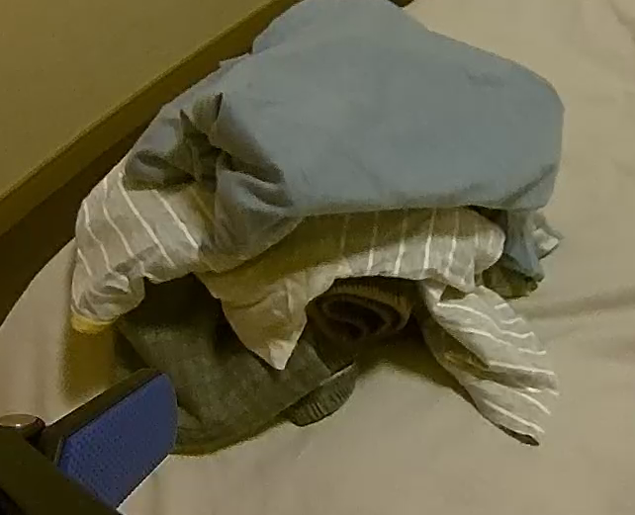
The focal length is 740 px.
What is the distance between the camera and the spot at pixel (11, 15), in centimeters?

128.1 centimeters

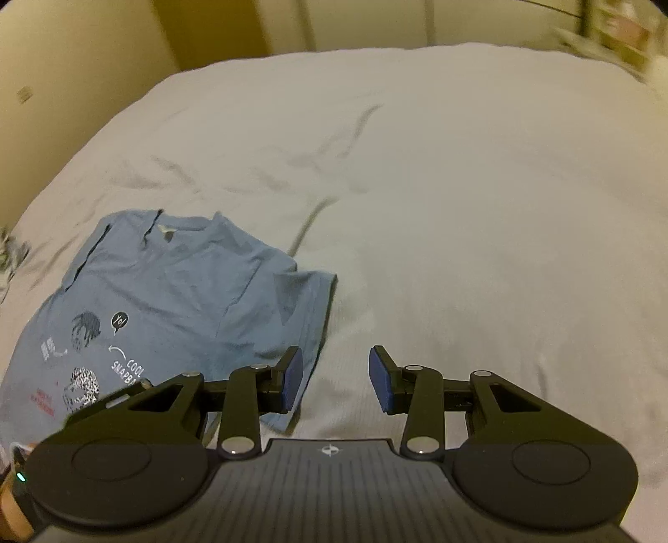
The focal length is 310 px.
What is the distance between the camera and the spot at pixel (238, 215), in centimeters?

46.8 centimeters

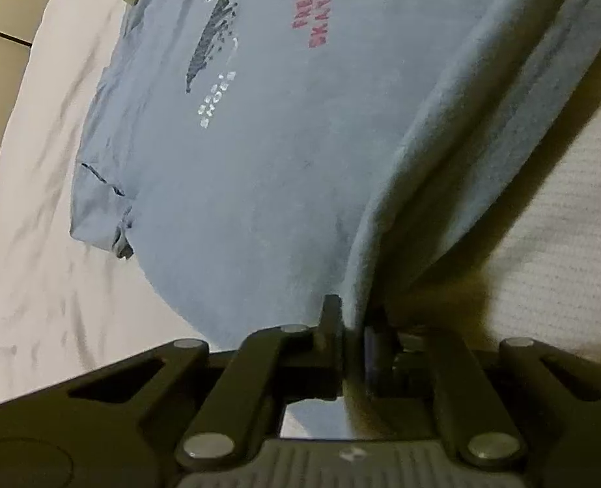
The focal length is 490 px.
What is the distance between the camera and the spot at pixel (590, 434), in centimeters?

5.9 centimeters

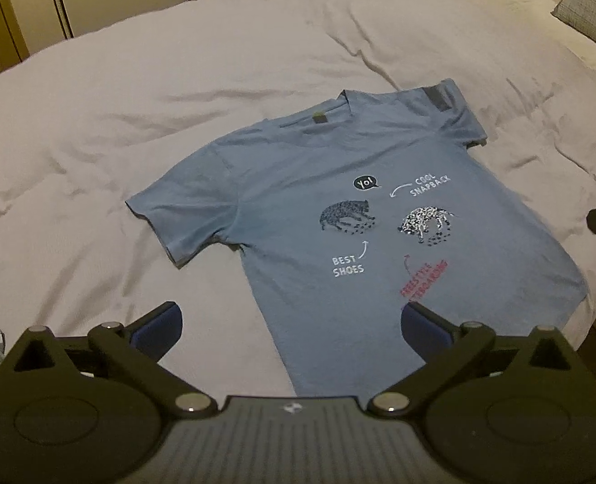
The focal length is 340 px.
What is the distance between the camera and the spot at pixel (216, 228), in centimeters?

48.7 centimeters

